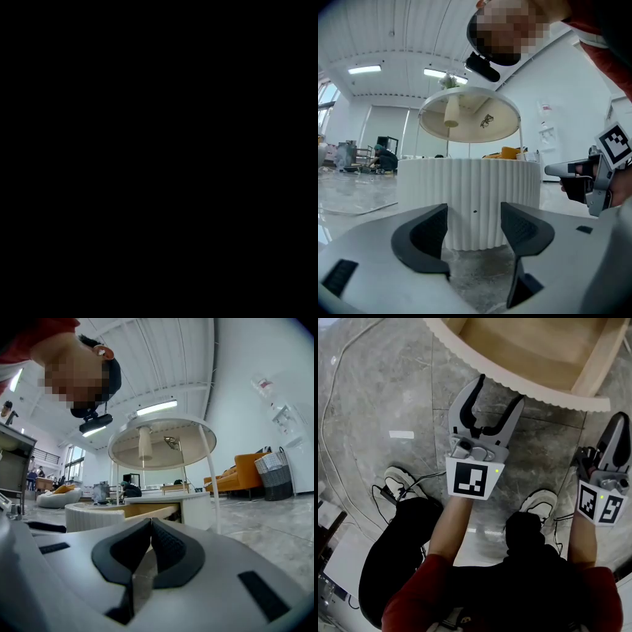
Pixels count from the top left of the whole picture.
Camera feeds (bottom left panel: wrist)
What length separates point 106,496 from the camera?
3606mm

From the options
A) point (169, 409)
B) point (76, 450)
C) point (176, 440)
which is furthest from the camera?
point (76, 450)

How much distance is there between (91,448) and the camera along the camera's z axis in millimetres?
4108

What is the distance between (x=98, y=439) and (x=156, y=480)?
3230mm

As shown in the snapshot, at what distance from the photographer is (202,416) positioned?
8.841ft

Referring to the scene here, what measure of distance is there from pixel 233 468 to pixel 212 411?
1.805m

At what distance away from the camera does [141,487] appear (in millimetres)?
3786

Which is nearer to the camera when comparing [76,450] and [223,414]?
[223,414]

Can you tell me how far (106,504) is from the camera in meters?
2.165

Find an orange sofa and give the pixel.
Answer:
(250, 471)

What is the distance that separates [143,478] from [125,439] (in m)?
3.510

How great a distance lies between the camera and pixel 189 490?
2922 mm

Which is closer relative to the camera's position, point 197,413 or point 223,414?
point 223,414

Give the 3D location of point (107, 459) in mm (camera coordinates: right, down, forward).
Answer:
(-2453, -747, 4237)

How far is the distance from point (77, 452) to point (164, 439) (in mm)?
6761

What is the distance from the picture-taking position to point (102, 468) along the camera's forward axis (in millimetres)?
4230

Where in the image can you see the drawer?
[95, 516]

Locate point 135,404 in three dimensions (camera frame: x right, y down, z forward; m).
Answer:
(-0.603, -1.982, 2.199)

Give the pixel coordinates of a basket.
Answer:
(275,474)

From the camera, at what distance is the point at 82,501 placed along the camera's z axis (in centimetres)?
291.4
